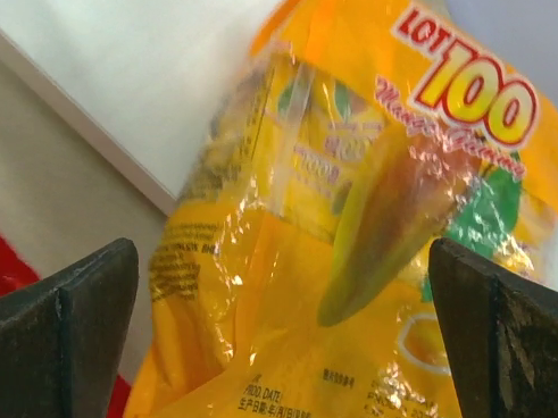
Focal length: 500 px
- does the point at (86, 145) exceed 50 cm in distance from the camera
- no
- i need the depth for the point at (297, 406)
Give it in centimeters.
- 14.8 cm
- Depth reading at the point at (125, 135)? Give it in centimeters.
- 16.7 cm
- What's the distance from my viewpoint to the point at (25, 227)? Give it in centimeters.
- 20.4 cm
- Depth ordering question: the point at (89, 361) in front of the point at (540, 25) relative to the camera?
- yes
